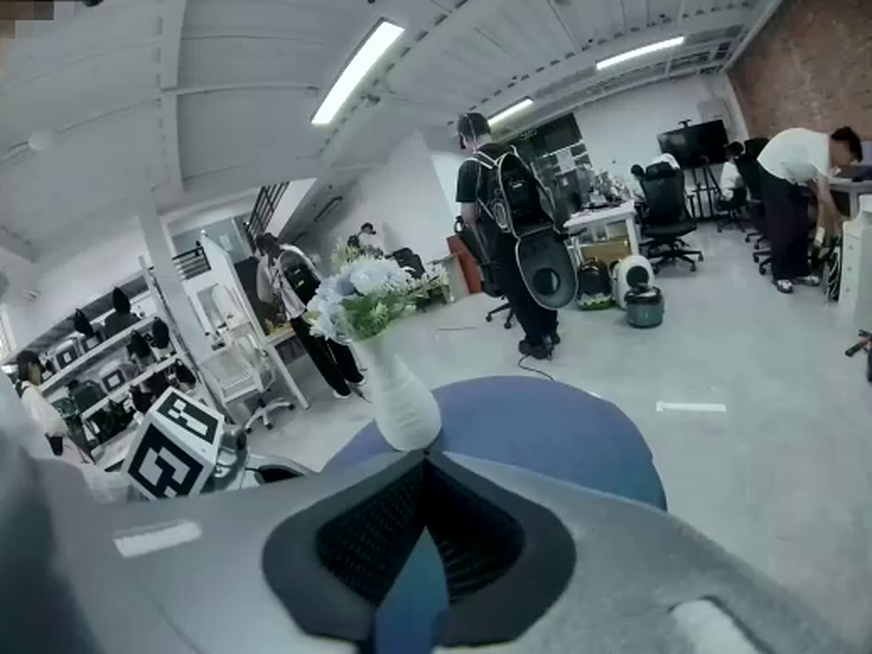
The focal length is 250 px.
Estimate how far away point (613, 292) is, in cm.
177.2
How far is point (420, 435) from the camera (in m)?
0.36
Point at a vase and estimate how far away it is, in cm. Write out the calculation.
Location: (405, 407)
Edges: (371, 401), (423, 383)
Apparent size = √((423 - 371)² + (401 - 383)²) = 55 px
Physical size ≈ 8.3 cm
Distance = focal length · physical size / apparent size = 250 · 8.3 / 55 = 37.7 cm
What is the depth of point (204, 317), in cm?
567.8
